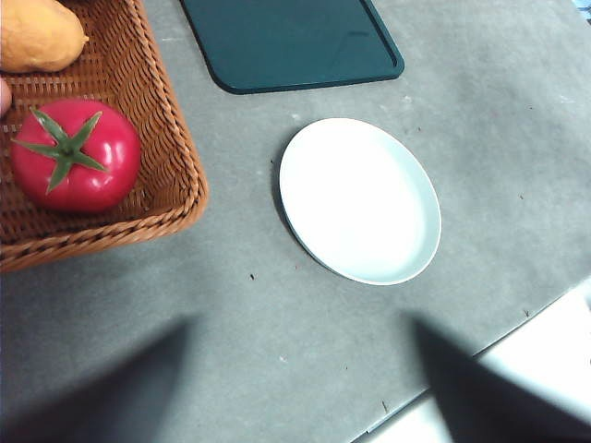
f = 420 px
Suppose two copies of the egg located at (5, 91) slid sideways at the same speed in opposite directions. Which way, left or right, is the one that exits the photo last going?
right
Pushing it toward the image centre, which direction does the wicker basket located at (117, 71) go: left or right?
right
When the gripper slides sideways to push the tomato located at (75, 149), which side of the gripper leads, left or right, from the camera's view?
left
